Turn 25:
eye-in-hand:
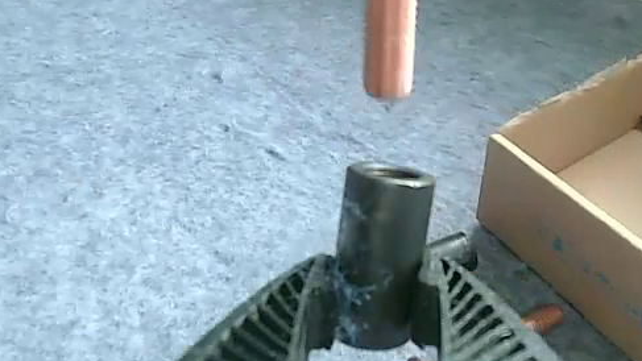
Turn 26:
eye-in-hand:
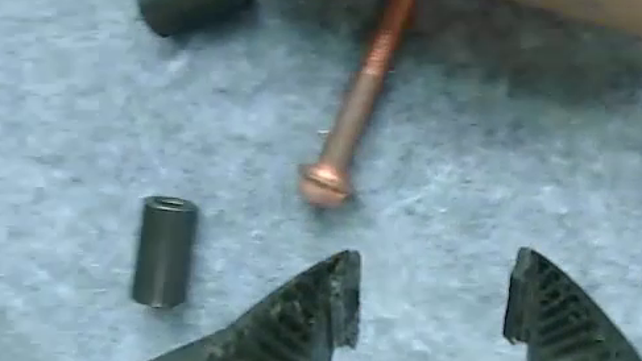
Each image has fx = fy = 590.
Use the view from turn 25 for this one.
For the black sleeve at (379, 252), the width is 1.6 centimeters.
